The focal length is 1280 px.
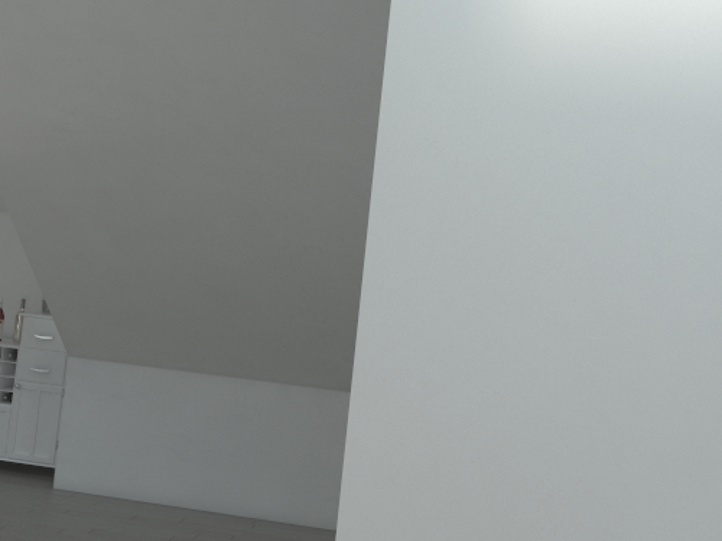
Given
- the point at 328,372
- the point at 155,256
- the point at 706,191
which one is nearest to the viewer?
the point at 706,191

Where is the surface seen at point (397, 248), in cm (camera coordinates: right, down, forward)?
(10, -6, 338)

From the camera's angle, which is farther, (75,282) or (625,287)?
(75,282)

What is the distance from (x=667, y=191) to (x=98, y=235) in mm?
4933

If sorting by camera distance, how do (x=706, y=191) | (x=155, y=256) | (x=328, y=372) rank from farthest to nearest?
(x=328, y=372)
(x=155, y=256)
(x=706, y=191)

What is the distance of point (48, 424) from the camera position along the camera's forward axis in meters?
9.08

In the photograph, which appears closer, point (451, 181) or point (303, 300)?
point (451, 181)

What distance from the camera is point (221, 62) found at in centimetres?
625

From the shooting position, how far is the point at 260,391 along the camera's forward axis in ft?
28.3

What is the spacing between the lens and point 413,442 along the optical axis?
133 inches

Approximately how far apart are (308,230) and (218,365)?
1.74m

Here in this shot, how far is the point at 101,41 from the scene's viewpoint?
6271 mm

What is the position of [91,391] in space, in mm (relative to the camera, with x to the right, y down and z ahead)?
(-1857, 834, 8815)

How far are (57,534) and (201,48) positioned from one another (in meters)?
3.10

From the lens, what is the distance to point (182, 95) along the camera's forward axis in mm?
6496

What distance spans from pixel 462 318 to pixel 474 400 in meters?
0.21

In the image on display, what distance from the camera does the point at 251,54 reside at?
20.2ft

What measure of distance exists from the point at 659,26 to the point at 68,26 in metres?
3.72

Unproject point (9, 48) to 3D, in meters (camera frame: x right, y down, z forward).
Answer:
(-1.80, -1.14, 6.43)

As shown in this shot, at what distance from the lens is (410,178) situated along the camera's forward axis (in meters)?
3.38

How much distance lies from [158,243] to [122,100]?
1215 millimetres

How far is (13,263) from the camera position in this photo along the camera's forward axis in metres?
9.67

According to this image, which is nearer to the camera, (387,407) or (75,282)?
(387,407)
